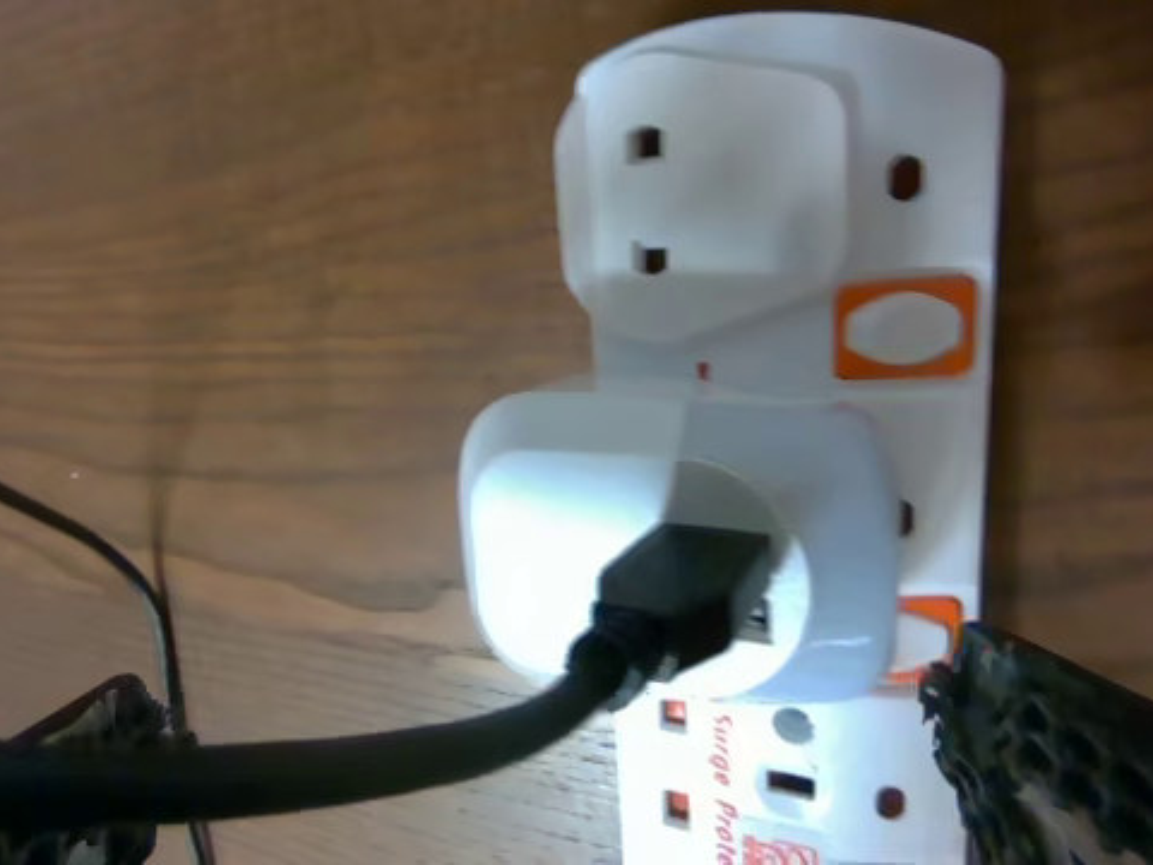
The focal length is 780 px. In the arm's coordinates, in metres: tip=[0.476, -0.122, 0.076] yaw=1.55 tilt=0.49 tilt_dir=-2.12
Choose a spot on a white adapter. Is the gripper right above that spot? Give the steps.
White adapter: pixel (688, 517)
Going straight down, the gripper lands at: (602, 620)
Gap right in the image ≈ 0.014 m
Gap up in the image ≈ 0.019 m
Image right, in the arm's axes = (cos(yaw), sin(yaw)) = (cos(1.55), sin(1.55)) = (0.021, 1.000)
Image up, in the arm's axes = (-sin(yaw), cos(yaw)) = (-1.000, 0.021)
Move = gap right × image right + gap up × image up = 0.014 × (0.021, 1.000) + 0.019 × (-1.000, 0.021) = (-0.019, 0.014) m
New position = tip + move = (0.476, -0.122) + (-0.019, 0.014) = (0.457, -0.108) m
Length of the move = √((-0.019)² + 0.014²) = 0.024 m
Lined up (within 0.02 m)? 0.024 ≥ 0.02, so no
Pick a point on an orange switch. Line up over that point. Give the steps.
Orange switch: pixel (906, 327)
Going straight down, the gripper lands at: (602, 620)
Gap right in the image ≈ 0.040 m
Gap up in the image ≈ 0.044 m
Image right, in the arm's axes = (cos(yaw), sin(yaw)) = (cos(1.55), sin(1.55)) = (0.021, 1.000)
Image up, in the arm's axes = (-sin(yaw), cos(yaw)) = (-1.000, 0.021)
Move = gap right × image right + gap up × image up = 0.040 × (0.021, 1.000) + 0.044 × (-1.000, 0.021) = (-0.043, 0.041) m
New position = tip + move = (0.476, -0.122) + (-0.043, 0.041) = (0.433, -0.081) m
Length of the move = √((-0.043)² + 0.041²) = 0.059 m
Lined up to begin with (within 0.02 m)? 0.059 ≥ 0.02, so no
